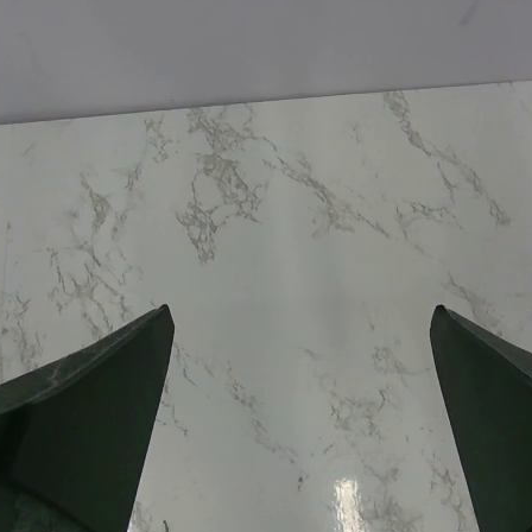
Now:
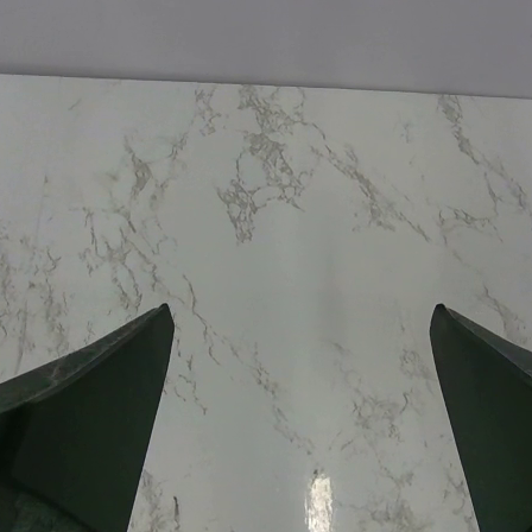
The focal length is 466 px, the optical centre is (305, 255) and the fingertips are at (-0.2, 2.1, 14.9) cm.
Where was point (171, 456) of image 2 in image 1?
[157, 481]
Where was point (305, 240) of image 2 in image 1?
[267, 252]
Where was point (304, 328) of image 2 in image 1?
[275, 339]
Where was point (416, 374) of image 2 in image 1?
[390, 370]
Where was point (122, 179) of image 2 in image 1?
[82, 216]
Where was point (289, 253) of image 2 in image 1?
[252, 267]
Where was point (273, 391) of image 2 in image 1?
[251, 404]
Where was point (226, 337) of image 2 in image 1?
[199, 358]
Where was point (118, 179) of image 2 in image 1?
[78, 216]
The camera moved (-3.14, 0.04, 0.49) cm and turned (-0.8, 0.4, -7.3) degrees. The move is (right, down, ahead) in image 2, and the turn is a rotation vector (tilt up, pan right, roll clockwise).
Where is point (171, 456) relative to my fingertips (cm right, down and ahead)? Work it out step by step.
Match in image 1: (157, 481)
Lens distortion: small
Without the rotation = (157, 481) rotated by (0.8, -0.4, 7.3) degrees = (127, 453)
Disparity in x = 127 − 171 = -44 px
Pixels from centre = 127 − 305 = -178 px
Depth = (focal length × move right − pixels from centre × move ahead) / disparity = (466 × (-3.14) − (-178) × 0.49) / (-44) = (-1463.24 − (-87.22)) / (-44) = -1376.02 / (-44) = 31.3 cm
Right of the camera ≈ -9.1 cm
Down from the camera ≈ 13.7 cm
Offset = (right, down, depth) − fingertips = (-9.1, 13.7, 31.3) − (-0.2, 2.1, 14.9) = (-8.9, 11.6, 16.4) cm
Is that point where the fingertips would close? no
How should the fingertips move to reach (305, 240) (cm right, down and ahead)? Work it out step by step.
Match in image 1: (267, 252)
Lens distortion: small
Without the rotation = (267, 252) rotated by (0.8, -0.4, 7.3) degrees = (265, 240)
Disparity in x = 265 − 305 = -40 px
Pixels from centre = 265 − 305 = -40 px
Depth = (focal length × move right − pixels from centre × move ahead) / disparity = (466 × (-3.14) − (-40) × 0.49) / (-40) = (-1463.24 − (-19.6)) / (-40) = -1443.64 / (-40) = 36.1 cm
Right of the camera = (x − centre x) × depth / focal length = (305 − 305) × 36.1 / 466 = 0.0 cm
Down from the camera = (y − centre y) × depth / focal length = (240 − 255) × 36.1 / 466 = -1.2 cm
Offset = (right, down, depth) − fingertips = (0.0, -1.2, 36.1) − (-0.2, 2.1, 14.9) = (0.2, -3.3, 21.2) cm
Is that point where the fingertips would close? no
